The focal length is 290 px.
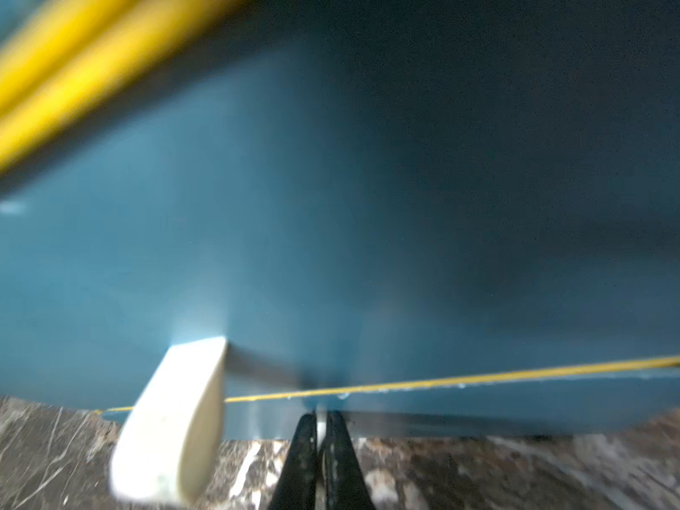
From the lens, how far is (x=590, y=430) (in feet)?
0.316

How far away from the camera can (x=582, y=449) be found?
0.364 ft

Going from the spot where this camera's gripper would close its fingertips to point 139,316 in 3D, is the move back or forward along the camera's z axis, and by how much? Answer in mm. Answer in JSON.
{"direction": "back", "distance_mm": 41}

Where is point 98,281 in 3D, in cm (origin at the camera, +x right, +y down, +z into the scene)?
(-4.2, 0.4, 4.6)

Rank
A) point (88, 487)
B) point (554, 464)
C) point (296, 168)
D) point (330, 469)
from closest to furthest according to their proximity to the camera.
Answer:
point (296, 168) < point (330, 469) < point (554, 464) < point (88, 487)

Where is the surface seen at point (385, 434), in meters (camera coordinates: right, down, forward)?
(0.017, 0.064, 0.108)

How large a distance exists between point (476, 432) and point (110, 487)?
22.3 cm

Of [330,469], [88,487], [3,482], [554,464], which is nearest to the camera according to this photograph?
[330,469]

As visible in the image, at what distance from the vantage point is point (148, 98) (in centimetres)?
3.3

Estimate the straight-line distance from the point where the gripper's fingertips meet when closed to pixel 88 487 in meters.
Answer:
0.203

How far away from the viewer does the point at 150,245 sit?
4.2 centimetres

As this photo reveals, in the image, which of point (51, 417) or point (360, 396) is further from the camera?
point (51, 417)

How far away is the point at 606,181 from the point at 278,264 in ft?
0.149

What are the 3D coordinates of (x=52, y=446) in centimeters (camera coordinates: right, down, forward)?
(-23.0, 14.2, 20.6)

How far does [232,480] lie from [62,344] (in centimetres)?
12.6

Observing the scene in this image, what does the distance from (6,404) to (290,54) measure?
43.3 cm

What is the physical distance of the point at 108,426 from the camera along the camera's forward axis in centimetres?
19.6

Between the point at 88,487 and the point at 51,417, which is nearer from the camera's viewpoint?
the point at 88,487

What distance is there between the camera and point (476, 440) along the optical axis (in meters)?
0.121

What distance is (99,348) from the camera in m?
0.062

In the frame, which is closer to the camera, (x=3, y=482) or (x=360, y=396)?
(x=360, y=396)

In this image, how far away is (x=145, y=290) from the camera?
48 millimetres

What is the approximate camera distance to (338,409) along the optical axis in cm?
9.1

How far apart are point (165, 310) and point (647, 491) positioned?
15.5cm

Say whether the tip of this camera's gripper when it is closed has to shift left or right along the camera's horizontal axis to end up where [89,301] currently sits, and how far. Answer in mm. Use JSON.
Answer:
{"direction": "left", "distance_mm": 40}

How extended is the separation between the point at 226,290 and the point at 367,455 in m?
0.120

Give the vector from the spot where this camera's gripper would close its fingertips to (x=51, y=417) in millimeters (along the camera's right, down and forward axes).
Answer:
(-243, 78, 130)
